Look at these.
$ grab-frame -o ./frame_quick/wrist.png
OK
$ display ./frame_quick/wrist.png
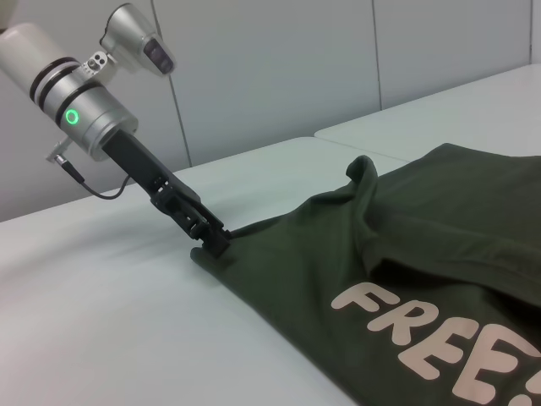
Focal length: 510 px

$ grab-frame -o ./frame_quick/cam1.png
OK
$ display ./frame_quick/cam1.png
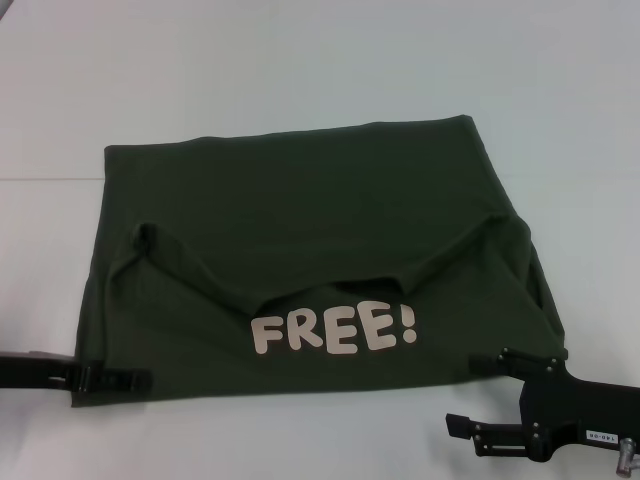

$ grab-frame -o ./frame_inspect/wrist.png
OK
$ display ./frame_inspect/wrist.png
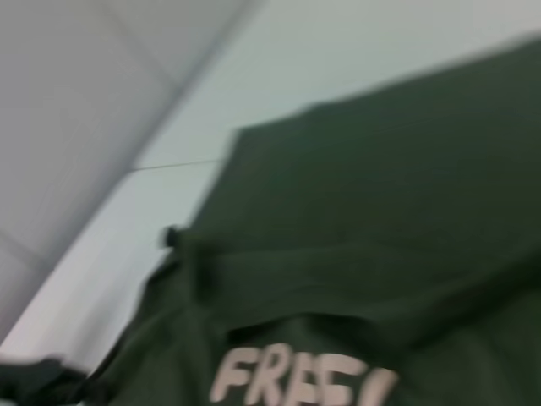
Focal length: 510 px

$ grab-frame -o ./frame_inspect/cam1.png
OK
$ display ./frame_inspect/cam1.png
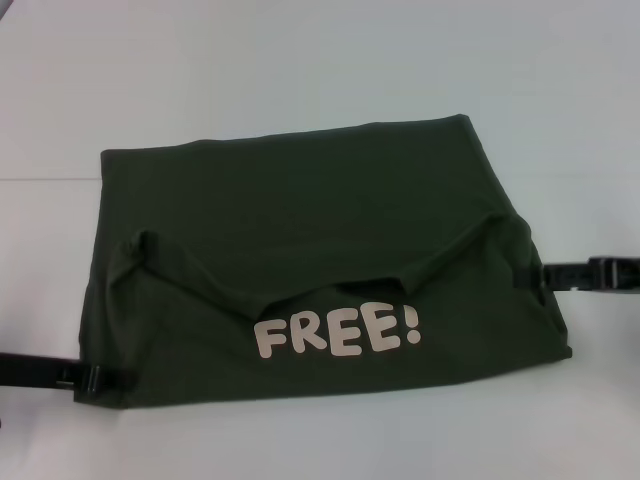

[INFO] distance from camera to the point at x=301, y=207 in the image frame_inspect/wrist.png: 525 mm.
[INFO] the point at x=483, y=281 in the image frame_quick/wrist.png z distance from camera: 353 mm.
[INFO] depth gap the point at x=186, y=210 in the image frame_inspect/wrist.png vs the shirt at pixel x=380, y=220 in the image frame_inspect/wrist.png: 255 mm.
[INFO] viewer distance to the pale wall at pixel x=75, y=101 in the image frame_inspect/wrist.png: 901 mm.
